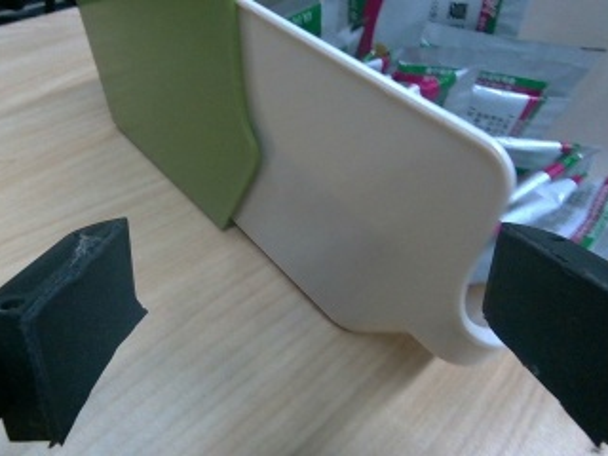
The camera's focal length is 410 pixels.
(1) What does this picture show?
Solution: It shows a green and off-white plastic object on a wood-grain table, with small packets behind it and dark gripper fingers at the sides.
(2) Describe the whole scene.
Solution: A smooth plastic object with a green part and an off-white part sits on a light wood-grain surface. Behind it are small packets in clear, white, green and pink packaging. Two dark gripper fingers show at the left and right edges.
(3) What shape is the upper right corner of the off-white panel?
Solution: It is rounded.
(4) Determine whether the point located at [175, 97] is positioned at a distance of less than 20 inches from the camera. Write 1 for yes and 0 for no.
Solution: 1
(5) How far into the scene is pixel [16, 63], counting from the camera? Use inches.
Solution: 11.9 inches, roughly.
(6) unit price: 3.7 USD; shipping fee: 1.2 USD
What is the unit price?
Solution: 3.7 USD
